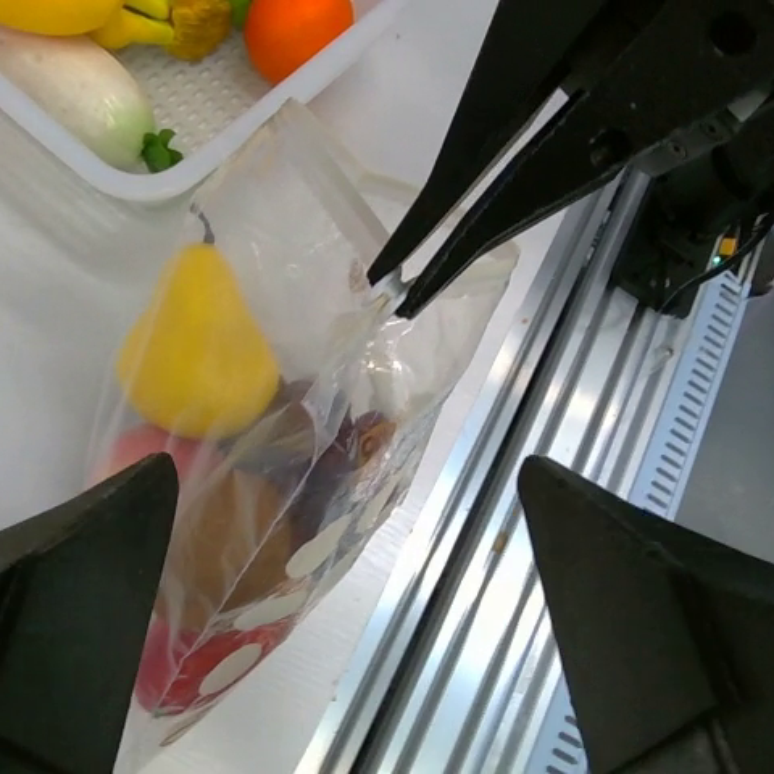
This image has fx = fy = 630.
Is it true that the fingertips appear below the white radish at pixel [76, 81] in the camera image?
yes
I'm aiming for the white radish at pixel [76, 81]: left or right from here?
left
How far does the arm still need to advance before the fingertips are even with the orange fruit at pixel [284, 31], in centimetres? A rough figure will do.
35cm
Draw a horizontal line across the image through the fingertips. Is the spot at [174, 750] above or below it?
below
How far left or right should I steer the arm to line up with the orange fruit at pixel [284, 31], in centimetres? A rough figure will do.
5cm left
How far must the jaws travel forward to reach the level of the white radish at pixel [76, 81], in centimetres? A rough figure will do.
29cm
